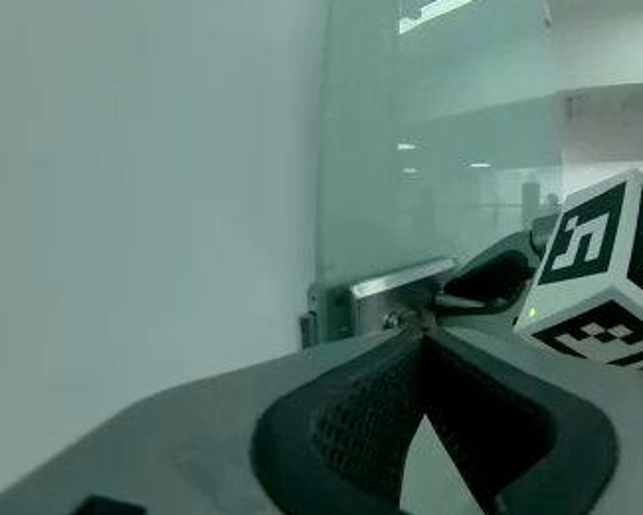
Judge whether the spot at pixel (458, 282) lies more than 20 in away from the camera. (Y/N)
N
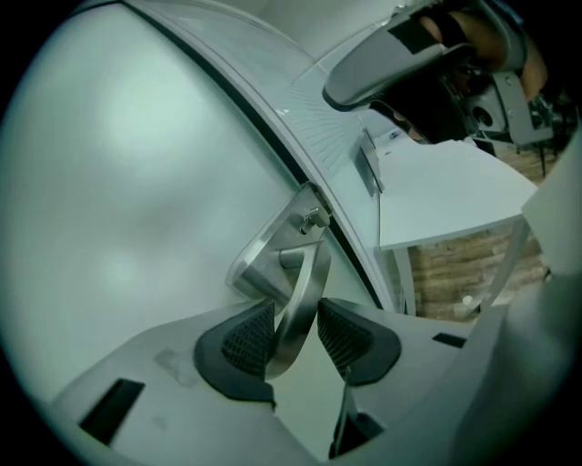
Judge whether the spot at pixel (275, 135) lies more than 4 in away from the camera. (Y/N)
Y
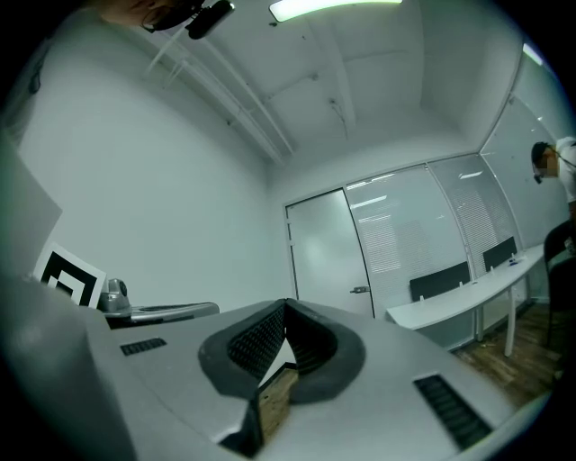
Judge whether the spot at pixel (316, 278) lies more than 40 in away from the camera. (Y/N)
Y
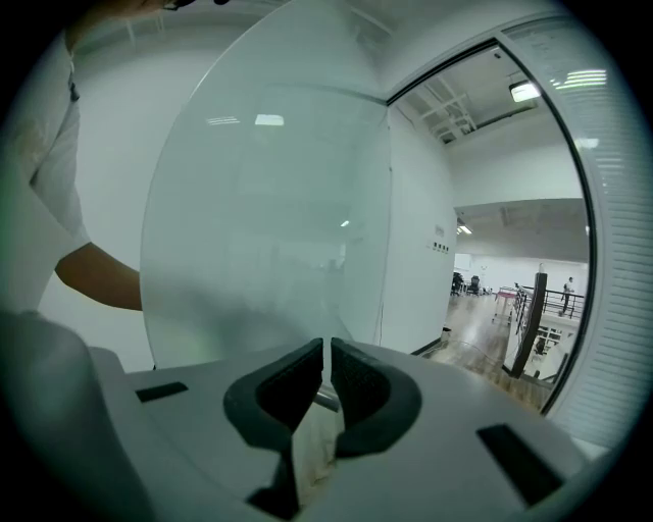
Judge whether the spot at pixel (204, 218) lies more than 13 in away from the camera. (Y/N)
Y
